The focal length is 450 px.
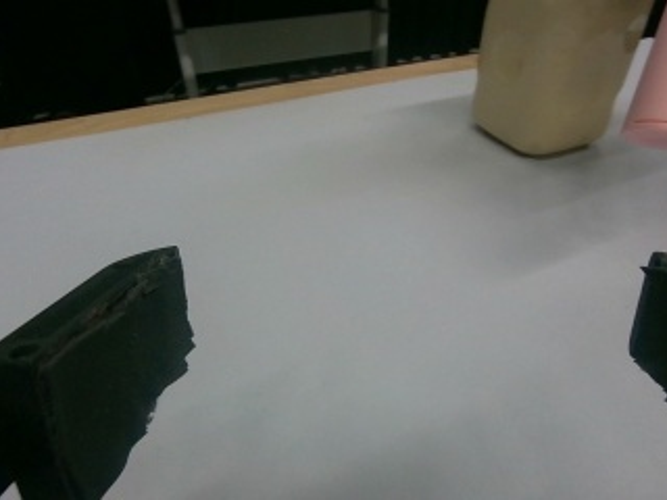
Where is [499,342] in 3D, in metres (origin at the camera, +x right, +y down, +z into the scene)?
(0.071, 0.040, 0.189)

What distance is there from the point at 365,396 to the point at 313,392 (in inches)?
0.79

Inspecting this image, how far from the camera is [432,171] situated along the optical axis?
0.30m

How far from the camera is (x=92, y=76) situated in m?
1.52

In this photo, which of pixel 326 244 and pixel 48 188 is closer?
pixel 326 244

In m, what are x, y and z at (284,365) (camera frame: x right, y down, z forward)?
(-0.019, 0.047, 0.183)

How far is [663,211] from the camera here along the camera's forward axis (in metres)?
0.26

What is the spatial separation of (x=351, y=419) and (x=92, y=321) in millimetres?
118

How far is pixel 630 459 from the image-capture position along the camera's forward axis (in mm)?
148

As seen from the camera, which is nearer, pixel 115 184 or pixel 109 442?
pixel 109 442

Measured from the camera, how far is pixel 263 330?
199 millimetres

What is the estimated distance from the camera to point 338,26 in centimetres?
168.4

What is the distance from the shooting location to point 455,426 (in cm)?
16.0

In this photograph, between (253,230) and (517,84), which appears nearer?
(253,230)

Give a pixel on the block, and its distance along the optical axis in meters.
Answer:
[549, 71], 0.273 meters

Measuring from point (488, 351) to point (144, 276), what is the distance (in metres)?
0.15

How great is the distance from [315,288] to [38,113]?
1698mm

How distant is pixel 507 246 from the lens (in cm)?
23.8
